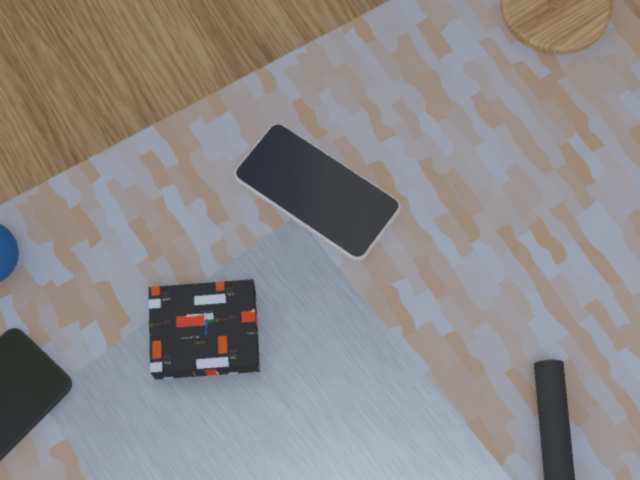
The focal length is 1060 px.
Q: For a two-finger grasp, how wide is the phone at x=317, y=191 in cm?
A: 7.0cm.
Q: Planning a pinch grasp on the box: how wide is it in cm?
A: 9.0cm.
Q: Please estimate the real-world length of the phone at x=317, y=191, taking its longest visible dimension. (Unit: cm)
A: 14.3cm.
